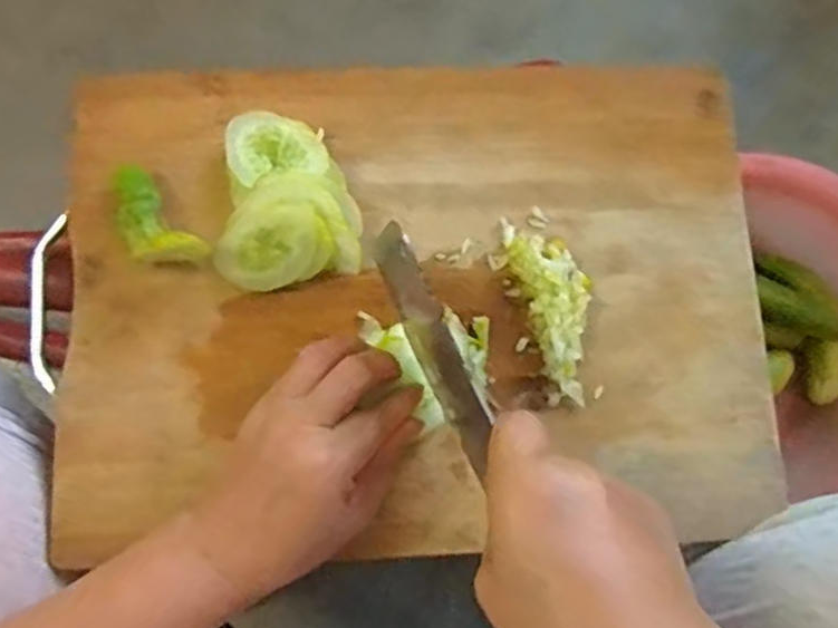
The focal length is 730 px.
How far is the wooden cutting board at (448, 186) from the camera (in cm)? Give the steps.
Endpoints: (69, 326), (762, 326)
Real size ≈ 39.2 cm
Size in pixels = 762 − 69 = 693 px
Depth = focal length × real size / size in pixels = 730 × 39.2 / 693 = 41.3 cm
